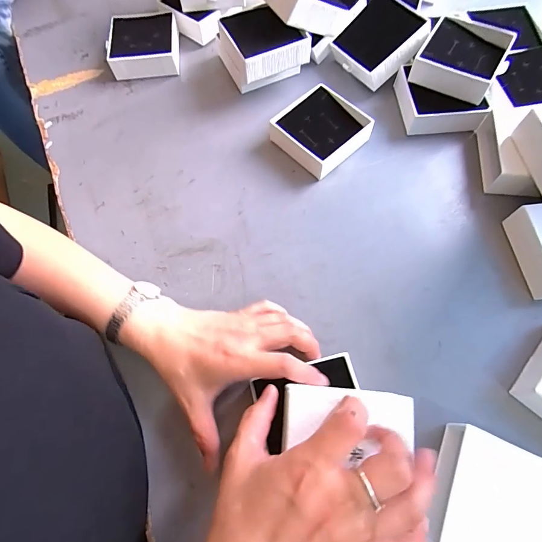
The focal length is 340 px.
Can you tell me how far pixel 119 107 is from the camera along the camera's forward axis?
473 millimetres

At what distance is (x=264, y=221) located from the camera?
1.289 ft

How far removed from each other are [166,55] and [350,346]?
43.9cm

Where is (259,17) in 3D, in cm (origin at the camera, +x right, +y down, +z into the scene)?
(-1.4, -32.3, 43.8)

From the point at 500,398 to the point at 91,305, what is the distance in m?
0.372

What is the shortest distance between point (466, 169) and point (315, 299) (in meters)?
0.250

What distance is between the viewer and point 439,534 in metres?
0.250

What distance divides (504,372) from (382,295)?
0.129 m

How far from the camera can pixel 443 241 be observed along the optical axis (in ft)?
1.245

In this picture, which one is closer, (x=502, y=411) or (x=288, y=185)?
(x=502, y=411)

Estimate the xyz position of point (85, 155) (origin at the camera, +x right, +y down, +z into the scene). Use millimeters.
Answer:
(-236, -147, 437)

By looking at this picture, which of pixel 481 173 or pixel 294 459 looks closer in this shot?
pixel 294 459

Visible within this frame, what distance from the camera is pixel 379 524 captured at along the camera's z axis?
193mm

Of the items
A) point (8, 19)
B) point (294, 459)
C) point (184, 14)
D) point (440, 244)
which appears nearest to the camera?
point (294, 459)

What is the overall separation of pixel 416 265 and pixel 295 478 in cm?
25.8

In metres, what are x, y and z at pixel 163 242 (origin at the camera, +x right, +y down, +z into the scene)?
(-0.120, -0.031, 0.384)

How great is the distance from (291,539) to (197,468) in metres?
0.137

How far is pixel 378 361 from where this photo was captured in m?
0.331

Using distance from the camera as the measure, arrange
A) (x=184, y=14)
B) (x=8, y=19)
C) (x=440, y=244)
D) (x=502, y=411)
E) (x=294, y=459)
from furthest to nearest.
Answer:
(x=8, y=19) → (x=184, y=14) → (x=440, y=244) → (x=502, y=411) → (x=294, y=459)

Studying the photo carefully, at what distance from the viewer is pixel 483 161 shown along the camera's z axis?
1.364ft

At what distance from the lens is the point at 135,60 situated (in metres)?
0.460

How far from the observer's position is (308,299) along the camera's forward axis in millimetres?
355
